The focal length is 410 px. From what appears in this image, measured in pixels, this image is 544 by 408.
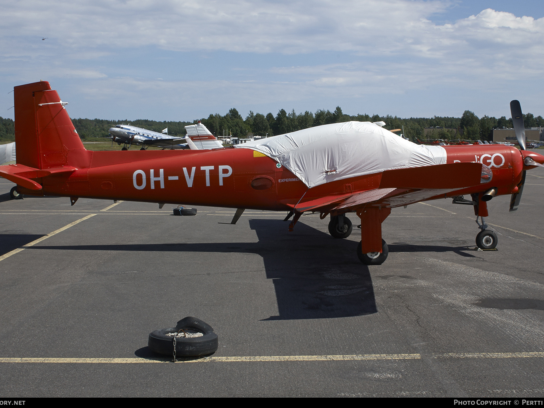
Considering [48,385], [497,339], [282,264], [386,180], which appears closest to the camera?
[48,385]

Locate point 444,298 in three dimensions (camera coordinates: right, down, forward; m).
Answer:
(2.77, 1.51, 6.51)

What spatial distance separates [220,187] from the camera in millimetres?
9289

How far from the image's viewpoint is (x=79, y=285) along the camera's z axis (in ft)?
23.2

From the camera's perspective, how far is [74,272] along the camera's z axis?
7.83 meters

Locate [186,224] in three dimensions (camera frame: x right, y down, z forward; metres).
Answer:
(-2.70, 0.63, 12.76)

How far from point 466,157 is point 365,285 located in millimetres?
4205

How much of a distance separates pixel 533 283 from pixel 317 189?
4.40 m

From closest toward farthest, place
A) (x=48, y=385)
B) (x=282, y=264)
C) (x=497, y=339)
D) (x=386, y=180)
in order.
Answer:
(x=48, y=385) → (x=497, y=339) → (x=386, y=180) → (x=282, y=264)

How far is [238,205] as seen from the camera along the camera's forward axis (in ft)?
31.3

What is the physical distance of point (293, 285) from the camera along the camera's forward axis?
718 centimetres

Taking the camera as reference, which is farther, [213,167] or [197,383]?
[213,167]

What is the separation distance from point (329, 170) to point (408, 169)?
101 inches

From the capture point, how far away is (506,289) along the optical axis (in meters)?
6.90

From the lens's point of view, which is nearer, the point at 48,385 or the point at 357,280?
the point at 48,385

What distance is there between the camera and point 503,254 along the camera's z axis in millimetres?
9166

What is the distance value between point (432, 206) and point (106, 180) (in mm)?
12629

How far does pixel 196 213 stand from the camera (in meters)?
14.5

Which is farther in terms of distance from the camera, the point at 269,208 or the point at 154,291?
the point at 269,208

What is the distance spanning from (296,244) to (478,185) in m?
4.39

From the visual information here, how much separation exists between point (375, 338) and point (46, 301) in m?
5.00

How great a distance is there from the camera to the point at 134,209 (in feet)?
51.1

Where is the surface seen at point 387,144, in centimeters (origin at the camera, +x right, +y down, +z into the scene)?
(252, -129, 888)
